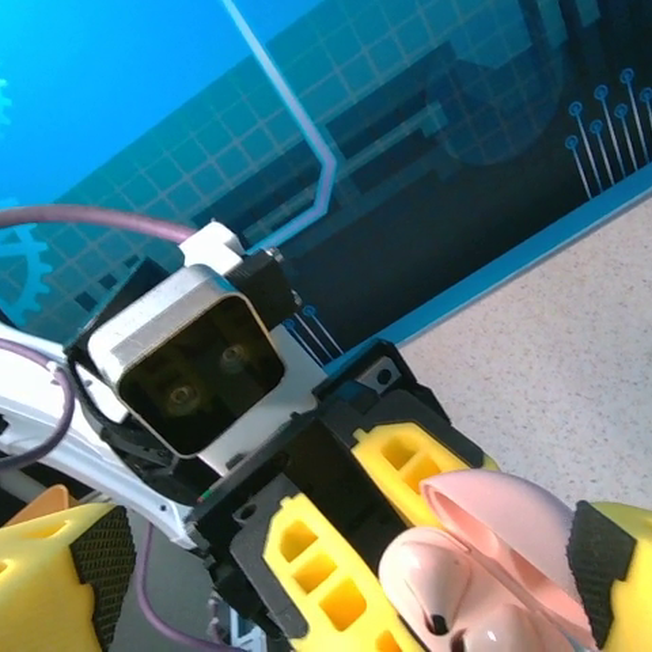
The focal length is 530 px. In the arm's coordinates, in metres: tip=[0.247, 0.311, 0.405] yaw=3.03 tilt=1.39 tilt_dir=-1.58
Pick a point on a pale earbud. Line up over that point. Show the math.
Pale earbud: pixel (438, 573)
Going straight down, the gripper lands at: (425, 603)
Error right in the picture ≈ 0.004 m
Error up in the picture ≈ 0.004 m
Picture right, in the arm's axes = (cos(yaw), sin(yaw)) = (cos(3.03), sin(3.03)) = (-0.994, 0.111)
Picture up, in the arm's axes = (-sin(yaw), cos(yaw)) = (-0.111, -0.994)
Move = error right * picture right + error up * picture up = 0.004 * (-0.994, 0.111) + 0.004 * (-0.111, -0.994) = (-0.004, -0.004) m
New position = tip + move = (0.247, 0.311) + (-0.004, -0.004) = (0.243, 0.307) m
Distance to move = sqrt((-0.004)^2 + (-0.004)^2) = 0.006 m
Lined up already (within 0.02 m)? 0.006 < 0.02, so yes
